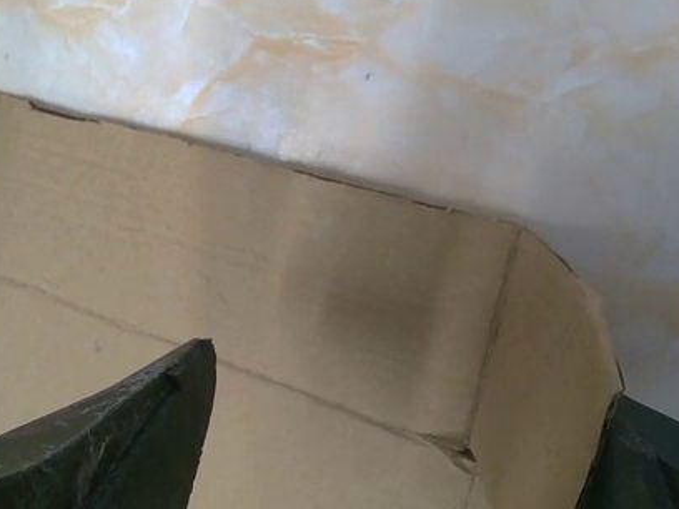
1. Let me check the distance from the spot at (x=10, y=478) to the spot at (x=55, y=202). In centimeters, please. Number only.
14.7
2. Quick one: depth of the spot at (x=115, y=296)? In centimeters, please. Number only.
20.0
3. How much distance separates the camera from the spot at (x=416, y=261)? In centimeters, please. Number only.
15.8
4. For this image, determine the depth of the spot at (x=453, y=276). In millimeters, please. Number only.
154
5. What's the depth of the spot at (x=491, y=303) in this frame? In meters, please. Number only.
0.151
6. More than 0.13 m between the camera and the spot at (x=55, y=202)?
yes
